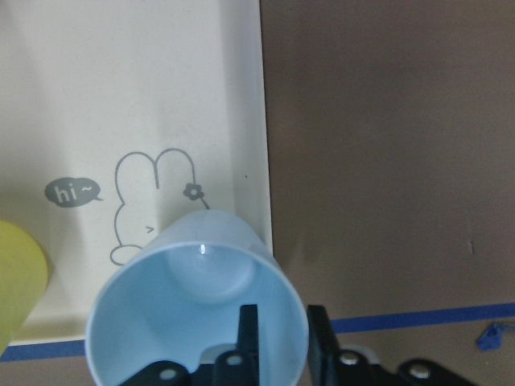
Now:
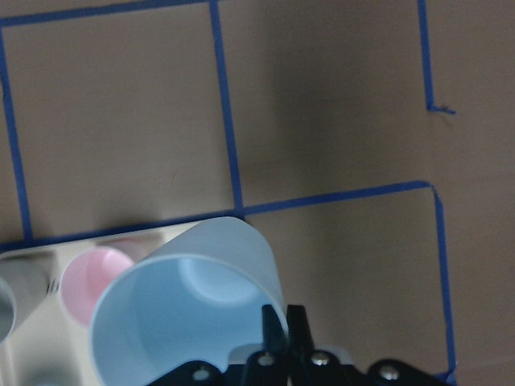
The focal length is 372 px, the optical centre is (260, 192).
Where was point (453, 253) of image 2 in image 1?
out of view
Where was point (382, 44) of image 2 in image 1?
out of view
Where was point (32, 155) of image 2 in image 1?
out of view
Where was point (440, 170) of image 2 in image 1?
out of view
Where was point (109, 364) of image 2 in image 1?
moved
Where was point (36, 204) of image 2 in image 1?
out of view
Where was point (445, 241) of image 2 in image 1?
out of view
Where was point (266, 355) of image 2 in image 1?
on the gripper
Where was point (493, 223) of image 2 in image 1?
out of view
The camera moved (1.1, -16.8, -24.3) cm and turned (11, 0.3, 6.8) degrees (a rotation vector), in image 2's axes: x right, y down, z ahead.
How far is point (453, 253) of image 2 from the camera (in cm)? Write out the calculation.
In image 1: out of view, so can't triangulate
Depth: about 47.0 cm
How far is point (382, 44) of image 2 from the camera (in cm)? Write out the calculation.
In image 1: out of view, so can't triangulate
Depth: about 45.5 cm
